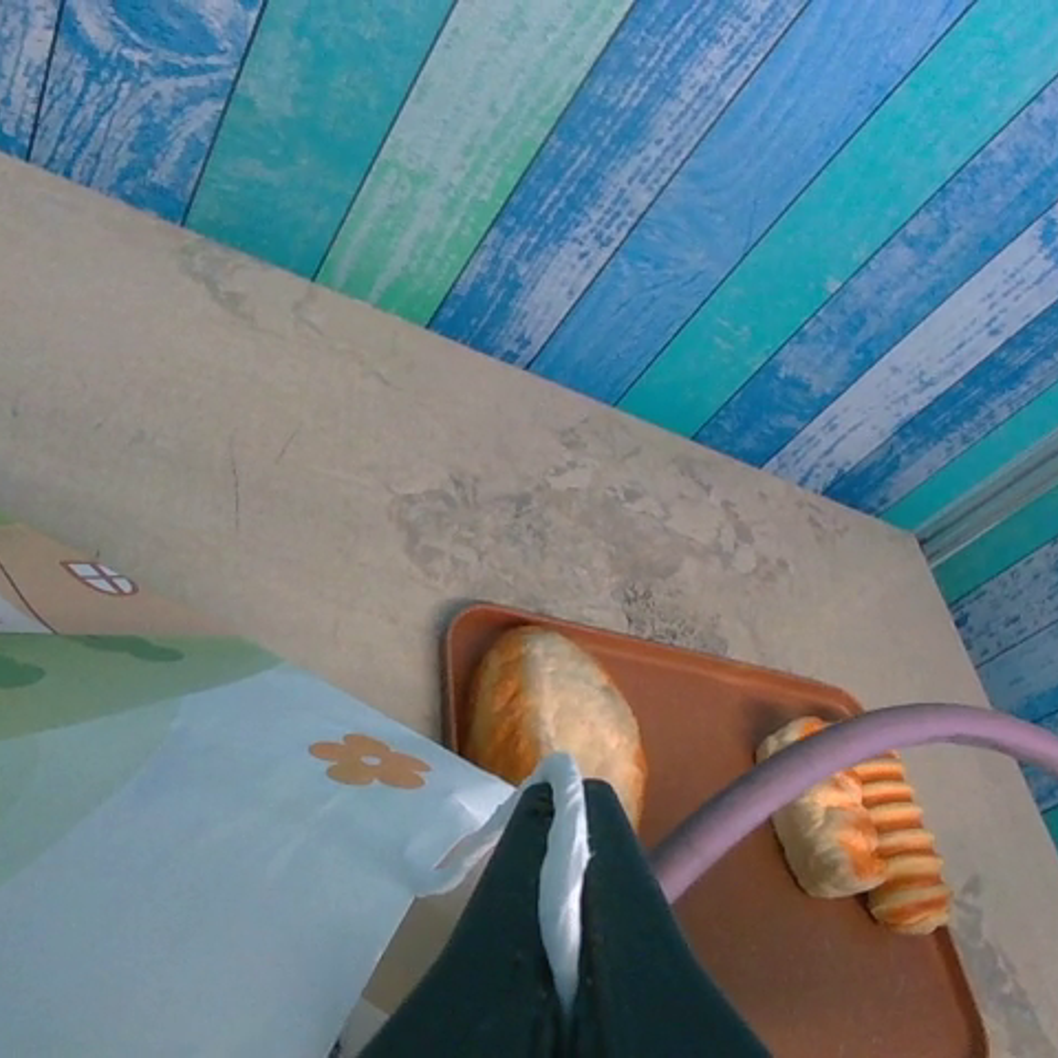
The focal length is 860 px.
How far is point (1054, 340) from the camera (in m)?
0.80
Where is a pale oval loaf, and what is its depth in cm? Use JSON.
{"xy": [545, 699], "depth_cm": 43.8}
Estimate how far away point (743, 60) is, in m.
0.56
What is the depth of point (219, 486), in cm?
46.9
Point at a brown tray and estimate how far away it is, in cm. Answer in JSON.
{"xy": [818, 979], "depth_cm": 50.6}
